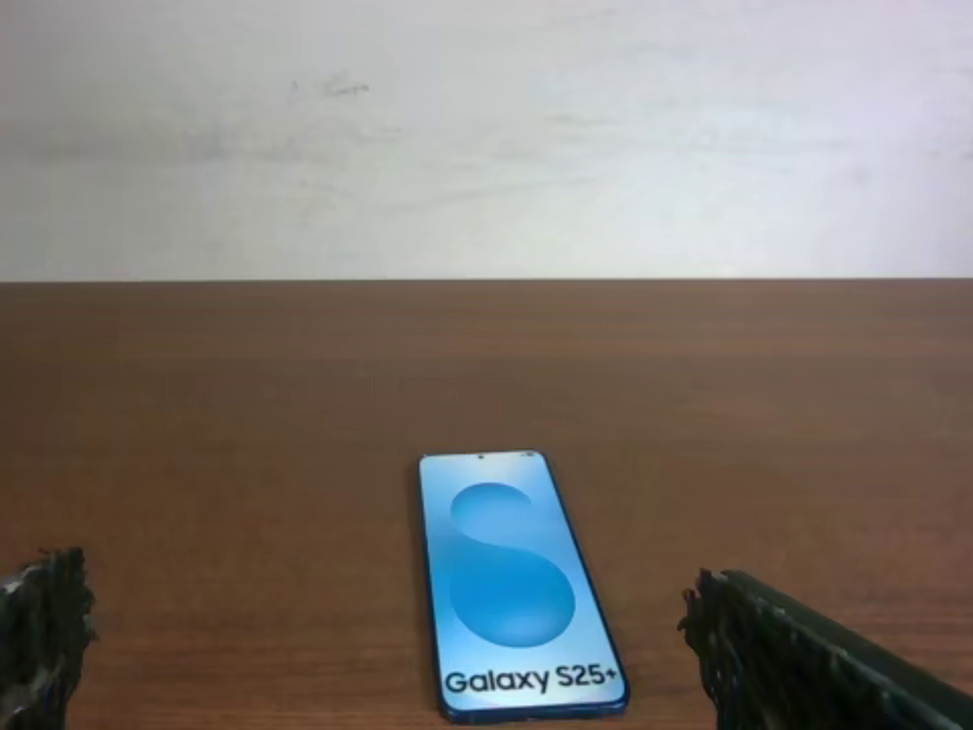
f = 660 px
Q: how far are the fingertips from the phone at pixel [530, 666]?
(A) 0.108 meters (B) 0.205 meters
B
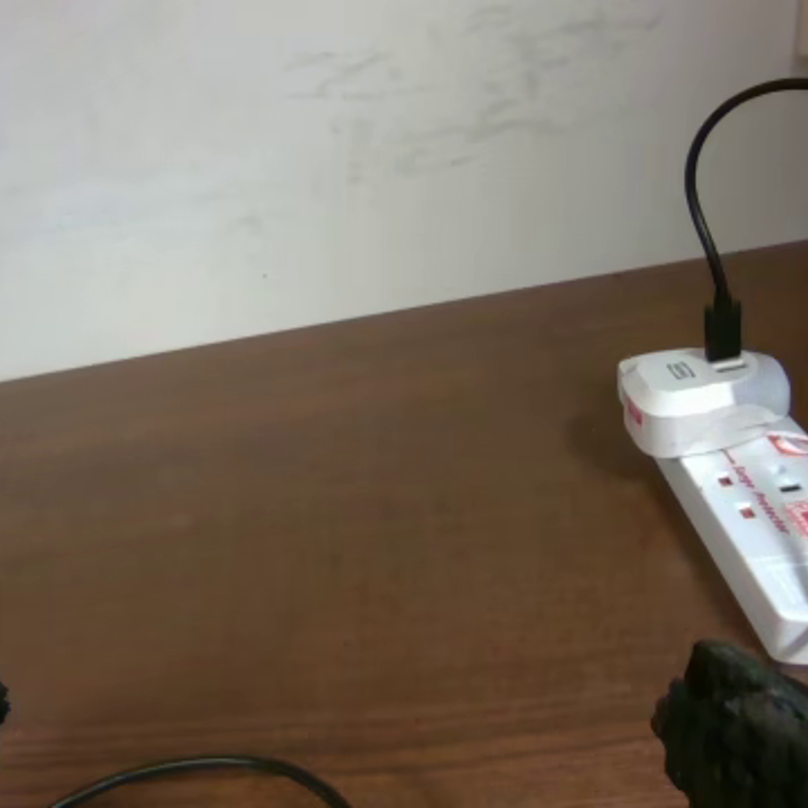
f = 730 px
Q: how far are the fingertips from the white adapter at pixel [699, 405]?
(A) 0.146 meters (B) 0.290 meters (C) 0.577 meters (D) 0.073 meters
B
